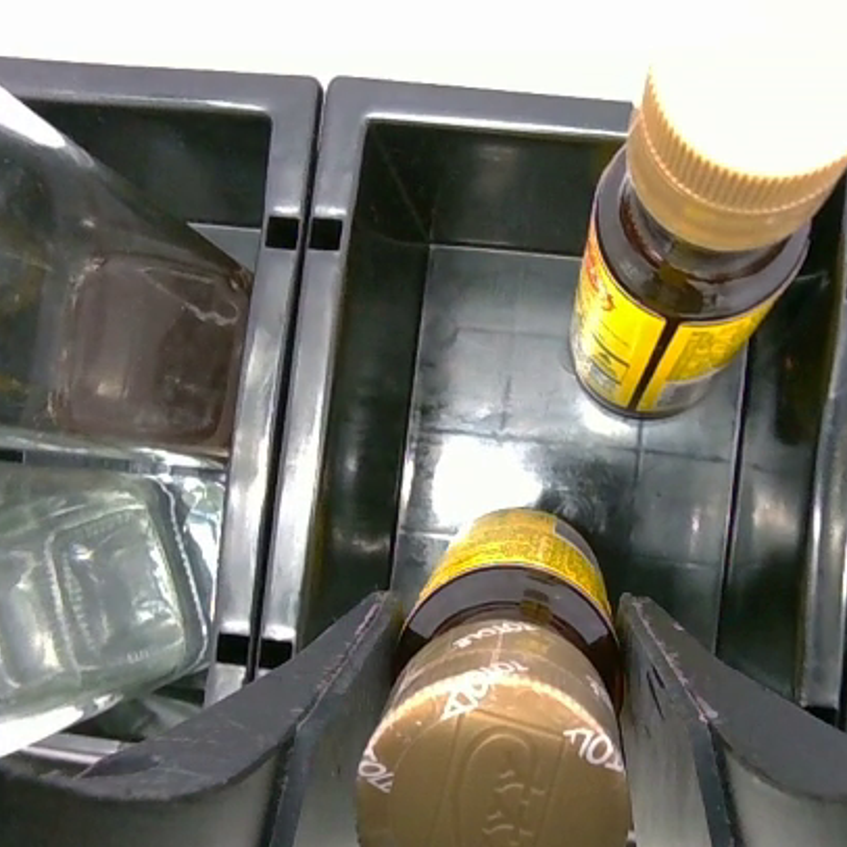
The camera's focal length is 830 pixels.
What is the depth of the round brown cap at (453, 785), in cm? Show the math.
True size ≈ 2.6 cm
Edges: (358, 797), (623, 764)
Size in pixels = sqrt((623 - 358)^2 + (797 - 764)^2) = 267 px
Distance from the camera = focal length * true size / size in pixels = 830 * 2.6 / 267 = 8.1 cm
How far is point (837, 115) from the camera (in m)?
0.093
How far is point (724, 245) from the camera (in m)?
0.115
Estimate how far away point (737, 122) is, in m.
0.094
